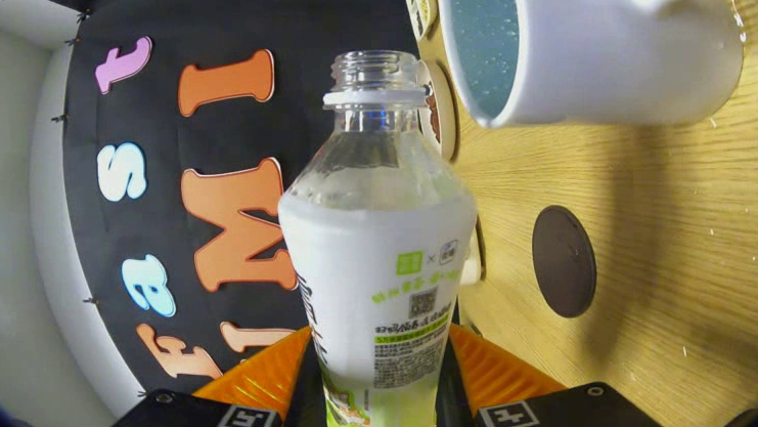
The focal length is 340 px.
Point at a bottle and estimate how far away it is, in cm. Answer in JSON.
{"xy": [377, 205], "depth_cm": 7.9}
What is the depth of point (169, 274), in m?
0.806
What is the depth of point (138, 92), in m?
0.806
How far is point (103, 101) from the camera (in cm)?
82.5
